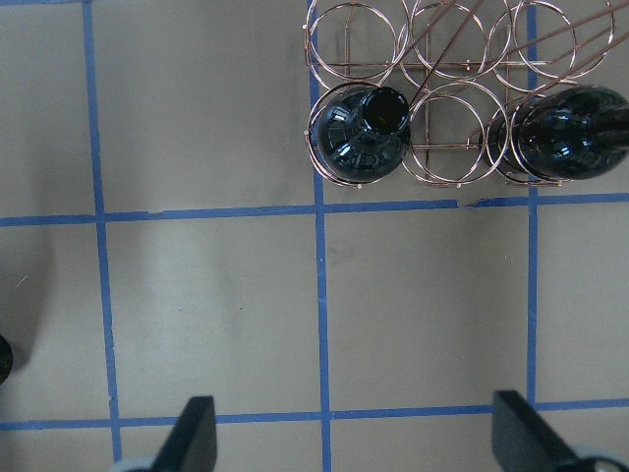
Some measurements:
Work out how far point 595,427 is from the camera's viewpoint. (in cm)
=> Around 52.8 centimetres.
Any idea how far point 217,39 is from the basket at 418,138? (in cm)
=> Around 24.1 centimetres.
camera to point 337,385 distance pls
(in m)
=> Around 0.523 metres.
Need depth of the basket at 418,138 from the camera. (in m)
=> Around 0.497 metres.
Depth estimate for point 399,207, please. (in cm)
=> Around 50.5 centimetres.
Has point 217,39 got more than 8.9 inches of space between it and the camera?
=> Yes.
